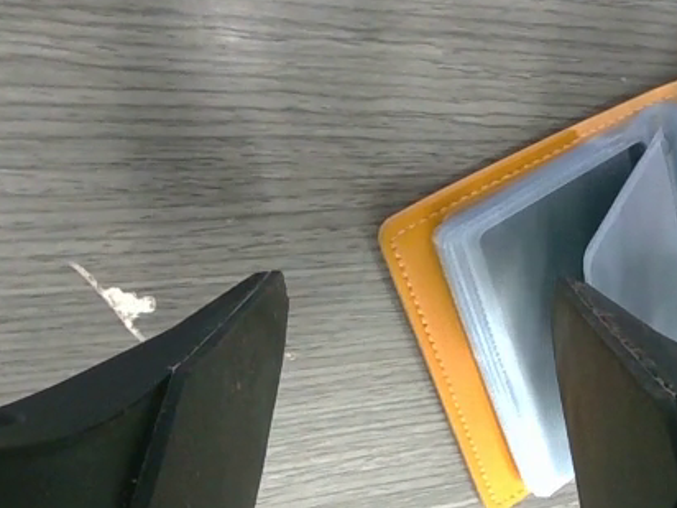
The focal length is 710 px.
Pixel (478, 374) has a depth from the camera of 191 mm.
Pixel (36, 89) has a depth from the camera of 143 mm.
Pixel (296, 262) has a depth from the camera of 171 mm.
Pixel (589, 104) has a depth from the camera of 177 mm.
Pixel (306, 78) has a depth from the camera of 156 mm.
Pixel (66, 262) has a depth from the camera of 156 mm.
